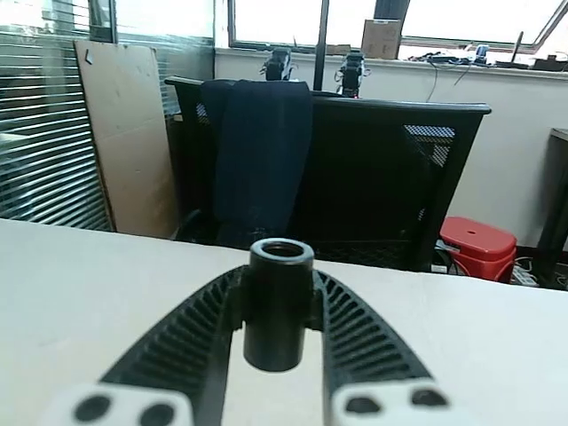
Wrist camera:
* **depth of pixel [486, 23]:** 98 inches
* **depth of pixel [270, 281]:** 5 inches
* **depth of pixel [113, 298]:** 15 inches
